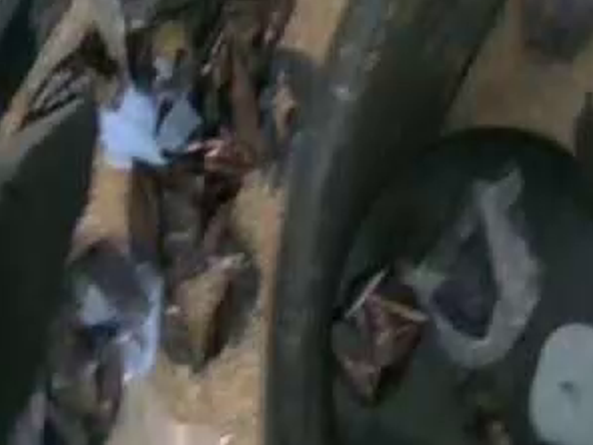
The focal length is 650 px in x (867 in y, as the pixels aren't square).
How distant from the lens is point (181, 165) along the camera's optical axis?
375 millimetres

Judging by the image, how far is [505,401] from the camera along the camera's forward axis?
36.8cm

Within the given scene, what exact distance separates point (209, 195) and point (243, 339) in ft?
0.211

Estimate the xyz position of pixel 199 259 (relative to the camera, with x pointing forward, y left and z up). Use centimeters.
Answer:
(37.6, 5.5, -1.5)

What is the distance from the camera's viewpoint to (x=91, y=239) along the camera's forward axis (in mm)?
379

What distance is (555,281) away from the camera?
1.222 feet

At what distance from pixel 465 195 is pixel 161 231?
176 millimetres

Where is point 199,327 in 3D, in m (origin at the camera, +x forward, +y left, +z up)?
(0.375, 0.054, -0.043)

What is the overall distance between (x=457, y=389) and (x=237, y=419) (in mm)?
123

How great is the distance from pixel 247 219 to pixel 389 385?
0.347ft

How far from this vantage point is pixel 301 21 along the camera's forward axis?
0.395 metres

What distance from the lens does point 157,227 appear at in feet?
1.235

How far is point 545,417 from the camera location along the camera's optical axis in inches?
14.34

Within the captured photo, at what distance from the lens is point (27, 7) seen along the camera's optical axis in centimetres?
35.2

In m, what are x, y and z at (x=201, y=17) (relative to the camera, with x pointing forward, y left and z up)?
(0.381, 0.056, 0.092)

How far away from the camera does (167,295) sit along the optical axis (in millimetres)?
374

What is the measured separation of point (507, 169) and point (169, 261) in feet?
0.653
